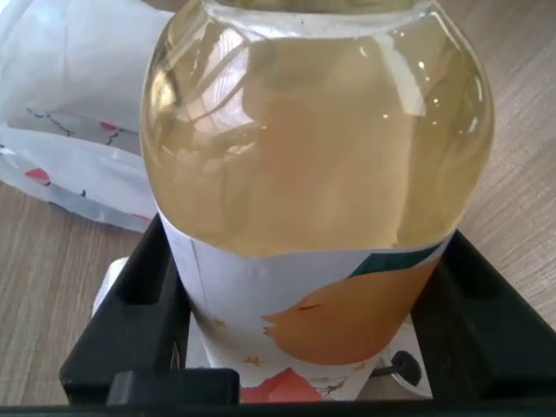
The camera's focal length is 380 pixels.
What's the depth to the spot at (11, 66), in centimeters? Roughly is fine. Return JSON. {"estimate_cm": 21}
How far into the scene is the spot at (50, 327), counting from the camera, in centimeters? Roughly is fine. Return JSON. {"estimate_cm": 19}
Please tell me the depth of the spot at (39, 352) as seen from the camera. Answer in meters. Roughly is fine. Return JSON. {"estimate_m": 0.18}
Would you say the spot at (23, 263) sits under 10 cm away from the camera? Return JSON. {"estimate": false}
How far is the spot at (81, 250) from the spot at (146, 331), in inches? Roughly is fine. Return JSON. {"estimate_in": 7}
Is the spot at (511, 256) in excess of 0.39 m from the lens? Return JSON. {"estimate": false}
